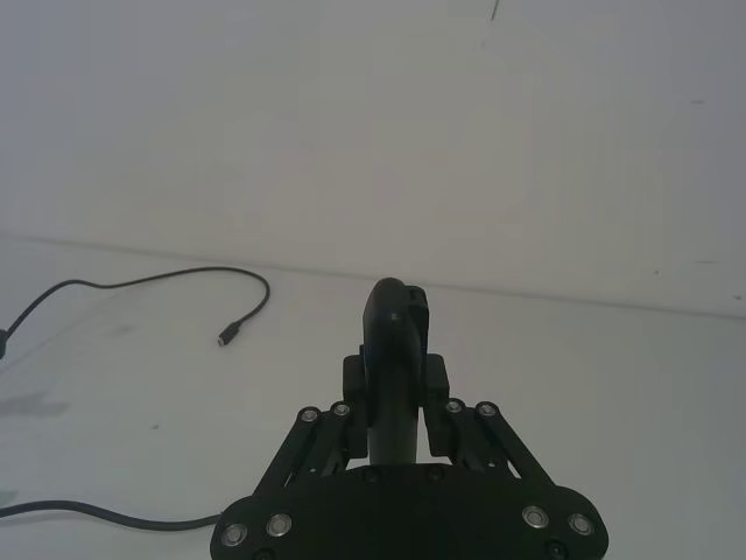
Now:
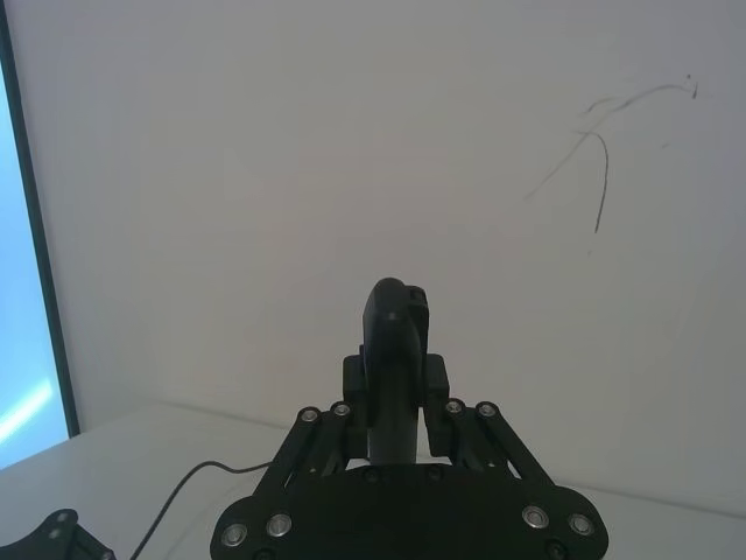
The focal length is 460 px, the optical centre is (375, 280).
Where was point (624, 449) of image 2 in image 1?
[501, 251]
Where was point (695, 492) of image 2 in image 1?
[555, 286]
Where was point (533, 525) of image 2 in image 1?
on the gripper
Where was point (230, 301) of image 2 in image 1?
[81, 104]
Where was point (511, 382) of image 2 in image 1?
[401, 189]
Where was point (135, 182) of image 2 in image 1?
out of view
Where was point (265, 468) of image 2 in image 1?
[142, 286]
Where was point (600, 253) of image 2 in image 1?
[498, 42]
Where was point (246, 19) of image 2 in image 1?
out of view
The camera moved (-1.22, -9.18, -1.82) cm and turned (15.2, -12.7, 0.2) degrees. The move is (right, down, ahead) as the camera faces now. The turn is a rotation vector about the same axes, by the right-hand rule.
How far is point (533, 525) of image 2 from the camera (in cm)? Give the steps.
In image 1: it moves with the camera, so can't triangulate
Estimated depth ~ 9.8 cm
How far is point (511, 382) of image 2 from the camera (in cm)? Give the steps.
In image 1: (401, 189)
Lens distortion: small
Corrected for the turn = (401, 189) rotated by (-15.2, 12.7, -0.2) degrees = (505, 311)
Shift in y = 311 - 382 = -71 px
Pixels from centre = 311 - 280 = 31 px
Depth = (focal length * move down - pixels from centre * move ahead) / shift = (460 * (-9.18) - 31 * (-1.82)) / (-71) = (-4222.8 - (-56.42)) / (-71) = -4166.38 / (-71) = 58.7 cm
